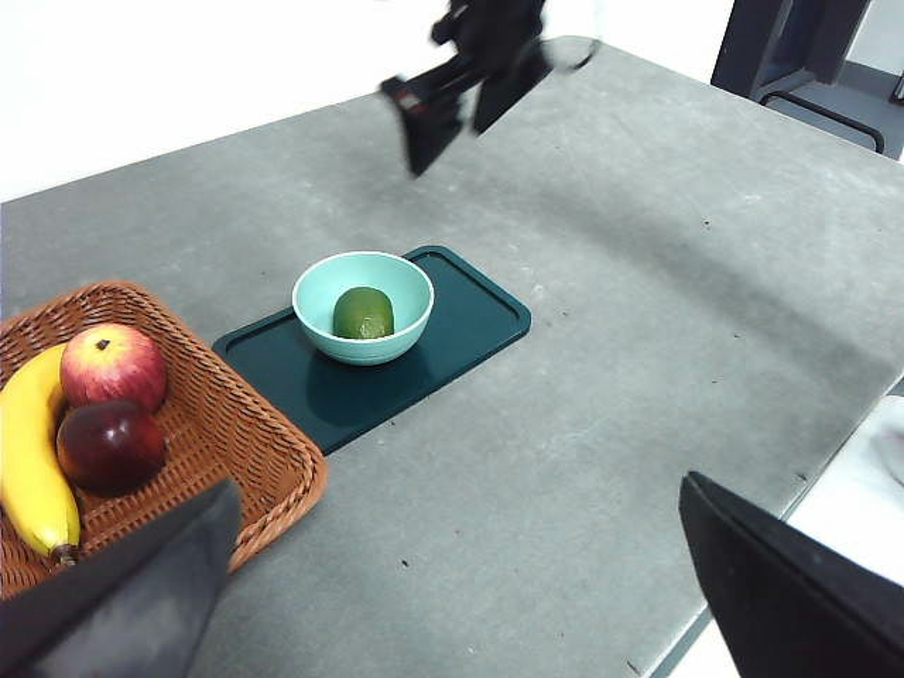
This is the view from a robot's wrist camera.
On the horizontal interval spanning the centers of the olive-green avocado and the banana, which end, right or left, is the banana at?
left
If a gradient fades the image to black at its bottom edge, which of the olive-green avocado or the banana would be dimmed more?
the banana
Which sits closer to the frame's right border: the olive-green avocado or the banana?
the olive-green avocado
